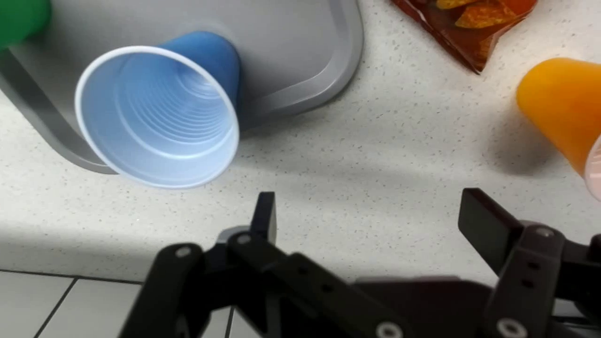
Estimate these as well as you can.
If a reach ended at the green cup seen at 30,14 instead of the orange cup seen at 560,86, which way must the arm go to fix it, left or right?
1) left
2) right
2)
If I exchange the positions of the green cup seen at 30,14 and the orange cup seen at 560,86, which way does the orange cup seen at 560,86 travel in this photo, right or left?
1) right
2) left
2)
